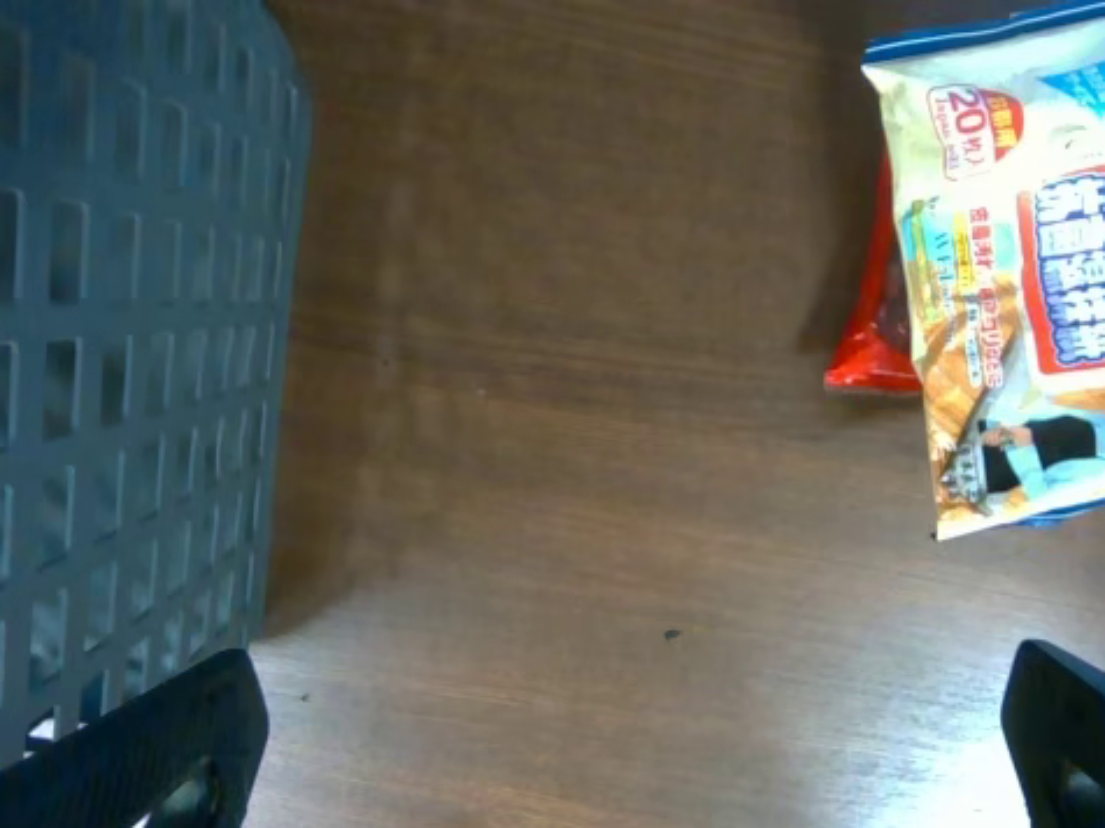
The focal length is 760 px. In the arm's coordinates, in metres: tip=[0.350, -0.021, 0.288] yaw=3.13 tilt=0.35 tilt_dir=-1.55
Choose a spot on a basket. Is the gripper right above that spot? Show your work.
Basket: pixel (82, 350)
Going straight down, the gripper lands at: (644, 423)
Error right in the picture ≈ -0.168 m
Error up in the picture ≈ 0.038 m
Picture right, in the arm's axes = (cos(yaw), sin(yaw)) = (cos(3.13), sin(3.13)) = (-1.000, 0.012)
Picture up, in the arm's axes = (-sin(yaw), cos(yaw)) = (-0.012, -1.000)
Move = error right · picture right + error up · picture up = -0.168 · (-1.000, 0.012) + 0.038 · (-0.012, -1.000) = (0.168, -0.040) m
New position = tip + move = (0.350, -0.021) + (0.168, -0.040) = (0.518, -0.061) m
Distance to move = √(0.168² + (-0.040)²) = 0.173 m
Lined up (within 0.02 m)? 0.173 ≥ 0.02, so no
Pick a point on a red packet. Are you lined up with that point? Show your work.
Red packet: pixel (871, 350)
Going straight down, the gripper lands at: (644, 423)
Error right in the picture ≈ 0.108 m
Error up in the picture ≈ 0.040 m
Picture right, in the arm's axes = (cos(yaw), sin(yaw)) = (cos(3.13), sin(3.13)) = (-1.000, 0.012)
Picture up, in the arm's axes = (-sin(yaw), cos(yaw)) = (-0.012, -1.000)
Move = error right · picture right + error up · picture up = 0.108 · (-1.000, 0.012) + 0.040 · (-0.012, -1.000) = (-0.108, -0.039) m
New position = tip + move = (0.350, -0.021) + (-0.108, -0.039) = (0.242, -0.060) m
Distance to move = √((-0.108)² + (-0.039)²) = 0.115 m
Lined up (within 0.02 m)? 0.115 ≥ 0.02, so no
